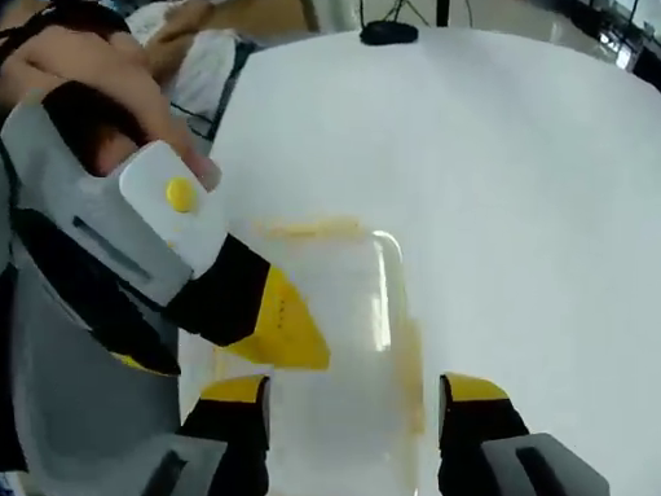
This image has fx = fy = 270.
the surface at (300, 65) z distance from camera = 37.4 cm.
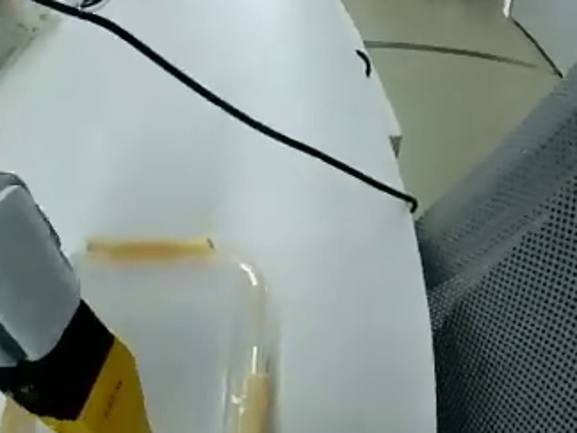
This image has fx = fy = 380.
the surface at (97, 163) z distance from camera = 29.6 cm.
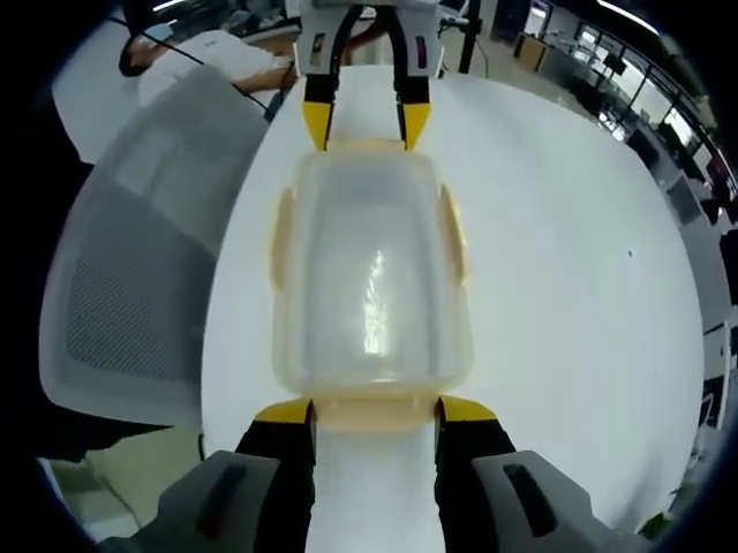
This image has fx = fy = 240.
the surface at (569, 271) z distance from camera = 21.9 cm.
